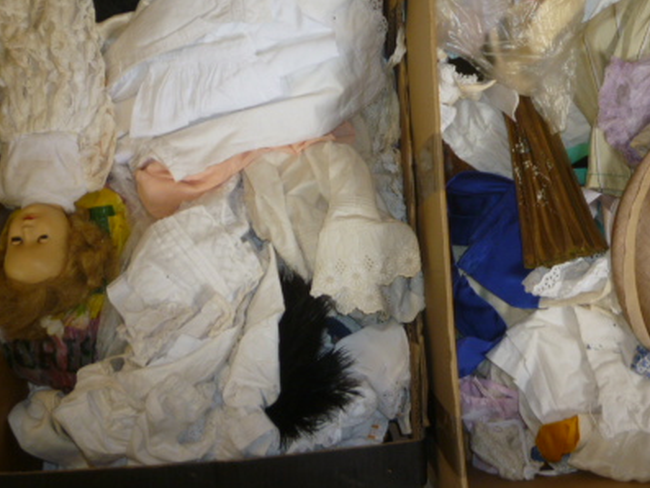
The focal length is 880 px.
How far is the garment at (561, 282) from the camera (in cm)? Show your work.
Edge pixels: (526, 290), (610, 271)
Real size ≈ 9.0 cm
Size in the image = sqrt((610 - 526)^2 + (290 - 271)^2) = 86 px
Distance from the camera = focal length * real size / size in the image = 880 * 9.0 / 86 = 92.1 cm
